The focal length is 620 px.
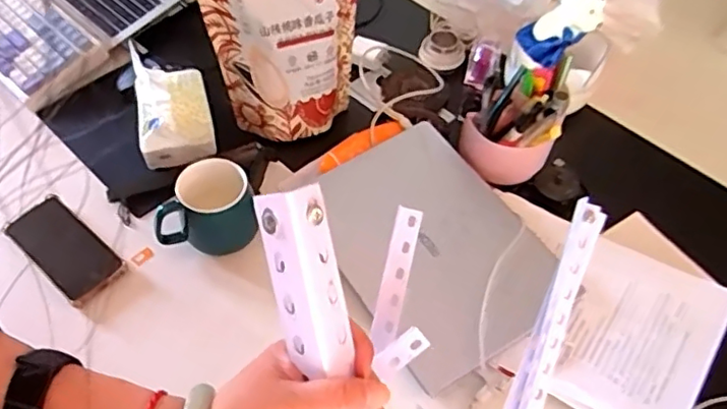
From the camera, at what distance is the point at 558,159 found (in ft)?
2.832

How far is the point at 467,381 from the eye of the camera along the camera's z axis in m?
0.656

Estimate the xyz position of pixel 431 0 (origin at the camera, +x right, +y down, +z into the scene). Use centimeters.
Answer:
(11.3, -34.1, 107.8)

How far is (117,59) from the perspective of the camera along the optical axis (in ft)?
3.128

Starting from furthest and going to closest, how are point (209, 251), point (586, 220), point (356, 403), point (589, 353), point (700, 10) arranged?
point (700, 10)
point (209, 251)
point (589, 353)
point (586, 220)
point (356, 403)

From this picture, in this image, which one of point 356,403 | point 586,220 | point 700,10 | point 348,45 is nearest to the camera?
point 356,403

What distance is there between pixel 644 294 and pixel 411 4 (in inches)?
24.62

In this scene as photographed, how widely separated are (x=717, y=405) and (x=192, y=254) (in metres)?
0.613

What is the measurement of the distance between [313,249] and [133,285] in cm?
46.3

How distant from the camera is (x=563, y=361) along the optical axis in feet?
2.181

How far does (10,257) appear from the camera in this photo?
2.450 feet

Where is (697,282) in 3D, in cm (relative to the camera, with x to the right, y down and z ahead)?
(38.2, 9.1, 72.0)

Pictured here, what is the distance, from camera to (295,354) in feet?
1.165

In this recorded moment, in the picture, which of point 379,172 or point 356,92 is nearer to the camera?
point 379,172

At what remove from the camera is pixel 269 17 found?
2.507ft

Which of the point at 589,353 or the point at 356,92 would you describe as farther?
the point at 356,92

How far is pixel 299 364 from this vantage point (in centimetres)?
35.4

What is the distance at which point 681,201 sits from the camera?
843 millimetres

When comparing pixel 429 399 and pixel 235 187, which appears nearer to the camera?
pixel 429 399

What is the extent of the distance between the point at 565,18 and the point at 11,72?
0.770 metres

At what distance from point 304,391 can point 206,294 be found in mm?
420

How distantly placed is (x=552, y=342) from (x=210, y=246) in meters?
0.412

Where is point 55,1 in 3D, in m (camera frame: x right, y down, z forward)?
(-0.502, -0.328, 1.015)
